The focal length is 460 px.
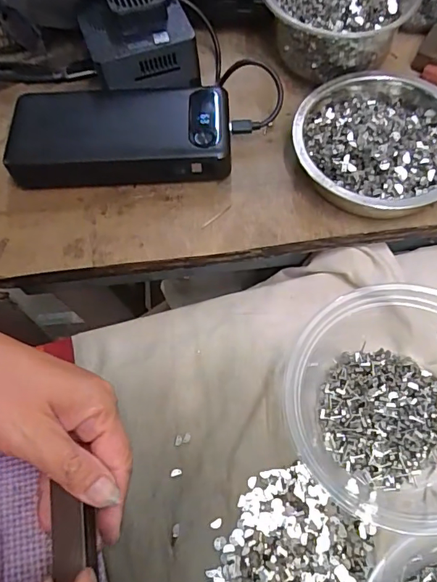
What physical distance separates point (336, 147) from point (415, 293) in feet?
0.391

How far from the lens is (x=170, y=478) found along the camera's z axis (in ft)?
0.894

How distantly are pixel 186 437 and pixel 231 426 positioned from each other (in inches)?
1.14

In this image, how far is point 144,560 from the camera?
0.825ft

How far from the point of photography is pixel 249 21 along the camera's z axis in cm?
41.6

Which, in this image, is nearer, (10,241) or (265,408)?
(265,408)

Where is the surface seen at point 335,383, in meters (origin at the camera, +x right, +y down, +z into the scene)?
(0.077, 0.062, 0.290)

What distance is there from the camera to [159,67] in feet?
1.220

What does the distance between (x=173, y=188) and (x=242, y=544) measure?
0.244 m

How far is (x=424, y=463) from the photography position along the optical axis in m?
0.267

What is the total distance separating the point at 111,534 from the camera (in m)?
0.245

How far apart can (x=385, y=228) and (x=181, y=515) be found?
23.1cm

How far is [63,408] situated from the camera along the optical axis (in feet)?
0.788

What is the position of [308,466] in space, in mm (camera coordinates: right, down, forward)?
(56, 109, 269)

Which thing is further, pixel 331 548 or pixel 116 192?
pixel 116 192

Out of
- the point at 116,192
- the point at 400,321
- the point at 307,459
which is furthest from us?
the point at 116,192

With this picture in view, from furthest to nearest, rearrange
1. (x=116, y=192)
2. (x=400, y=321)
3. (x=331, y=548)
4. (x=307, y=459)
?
(x=116, y=192) → (x=400, y=321) → (x=307, y=459) → (x=331, y=548)

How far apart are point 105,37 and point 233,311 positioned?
222mm

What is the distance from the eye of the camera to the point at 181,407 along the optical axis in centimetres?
29.4

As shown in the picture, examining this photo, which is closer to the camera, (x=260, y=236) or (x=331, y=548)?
(x=331, y=548)

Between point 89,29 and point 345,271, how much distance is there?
258 millimetres

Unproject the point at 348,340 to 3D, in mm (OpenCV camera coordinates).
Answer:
(90, 36, 305)

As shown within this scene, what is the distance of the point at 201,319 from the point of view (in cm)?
32.9
